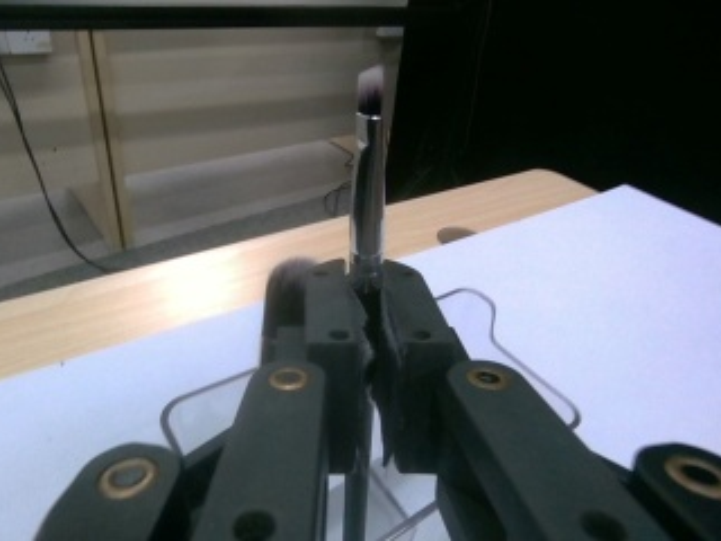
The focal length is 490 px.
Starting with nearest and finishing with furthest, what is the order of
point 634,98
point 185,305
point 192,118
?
point 185,305 < point 634,98 < point 192,118

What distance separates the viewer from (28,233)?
4.208 feet

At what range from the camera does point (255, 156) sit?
169.4 cm

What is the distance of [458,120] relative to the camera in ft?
4.854

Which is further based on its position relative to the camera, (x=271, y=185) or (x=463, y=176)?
(x=271, y=185)

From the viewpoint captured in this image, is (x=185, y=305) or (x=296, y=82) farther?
(x=296, y=82)

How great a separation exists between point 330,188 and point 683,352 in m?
1.745

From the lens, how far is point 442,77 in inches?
53.27

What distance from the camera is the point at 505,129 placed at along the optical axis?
53.57 inches

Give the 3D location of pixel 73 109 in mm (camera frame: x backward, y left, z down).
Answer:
(-1128, 706, -397)

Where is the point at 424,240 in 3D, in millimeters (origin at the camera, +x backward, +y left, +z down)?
(-467, -59, -29)

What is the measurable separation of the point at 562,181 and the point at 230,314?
0.489m

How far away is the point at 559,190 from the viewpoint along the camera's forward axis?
2.007 feet

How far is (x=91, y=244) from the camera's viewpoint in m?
1.390

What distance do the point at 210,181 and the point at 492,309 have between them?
4.683ft

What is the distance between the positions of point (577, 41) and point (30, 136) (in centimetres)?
128.6

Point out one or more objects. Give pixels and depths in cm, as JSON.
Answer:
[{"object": "slim silver-handled makeup brush", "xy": [368, 188], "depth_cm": 9.2}]

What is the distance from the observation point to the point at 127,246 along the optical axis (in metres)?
1.431
